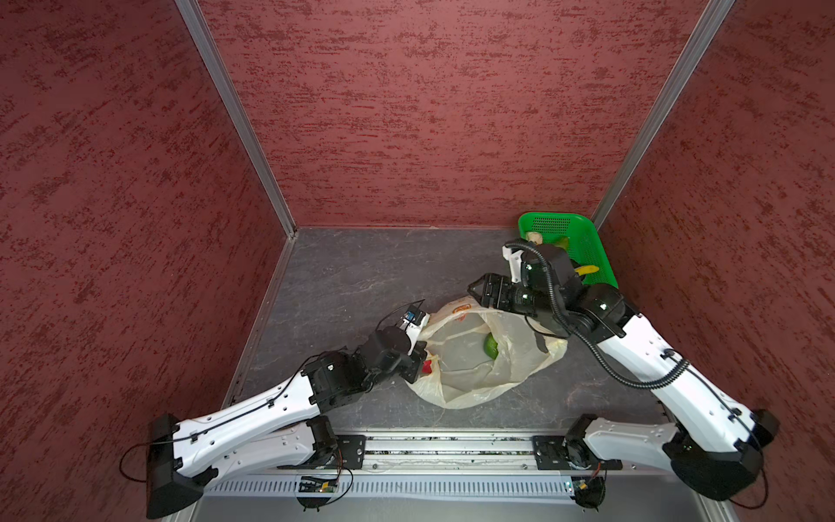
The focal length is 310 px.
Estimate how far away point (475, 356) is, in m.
0.910
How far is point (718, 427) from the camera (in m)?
0.395
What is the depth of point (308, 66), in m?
0.820
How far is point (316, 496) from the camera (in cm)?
71.3
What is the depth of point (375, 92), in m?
0.869
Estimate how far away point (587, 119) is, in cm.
93.3
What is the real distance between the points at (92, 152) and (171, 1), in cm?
42.3
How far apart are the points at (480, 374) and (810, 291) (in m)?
0.661
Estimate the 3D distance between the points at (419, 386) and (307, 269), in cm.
65.2
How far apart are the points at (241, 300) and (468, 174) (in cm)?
82.9
